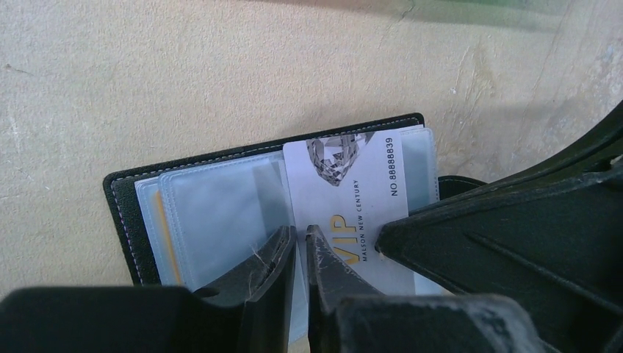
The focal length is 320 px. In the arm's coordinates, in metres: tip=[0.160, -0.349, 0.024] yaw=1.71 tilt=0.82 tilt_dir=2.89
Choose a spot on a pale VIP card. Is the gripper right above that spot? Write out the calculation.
Pale VIP card: at (344, 169)
Where the gripper would land: (290, 226)
Gap right in the image ≈ 0.018 m
Gap up in the image ≈ 0.030 m
Image right, in the arm's axes = (cos(yaw), sin(yaw)) = (cos(1.71), sin(1.71)) = (-0.139, 0.990)
Image up, in the arm's axes = (-sin(yaw), cos(yaw)) = (-0.990, -0.139)
Move = gap right × image right + gap up × image up = 0.018 × (-0.139, 0.990) + 0.030 × (-0.990, -0.139) = (-0.032, 0.014) m
Goal = tip + move = (0.160, -0.349) + (-0.032, 0.014) = (0.128, -0.335) m
Length of the move = √((-0.032)² + 0.014²) = 0.035 m
Lined up (within 0.02 m)? 0.035 ≥ 0.02, so no
